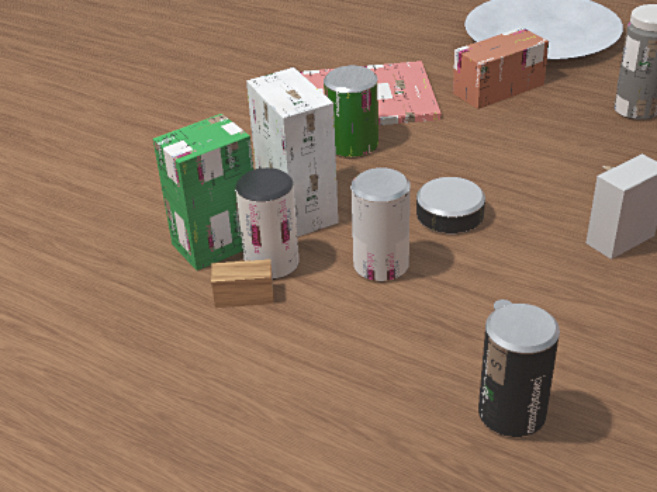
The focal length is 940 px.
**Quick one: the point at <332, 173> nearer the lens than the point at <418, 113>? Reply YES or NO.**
YES.

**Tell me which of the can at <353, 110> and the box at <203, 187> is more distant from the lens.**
The can.

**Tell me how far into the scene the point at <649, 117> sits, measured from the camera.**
136.3 cm.

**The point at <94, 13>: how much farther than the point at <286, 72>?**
60.7 cm.

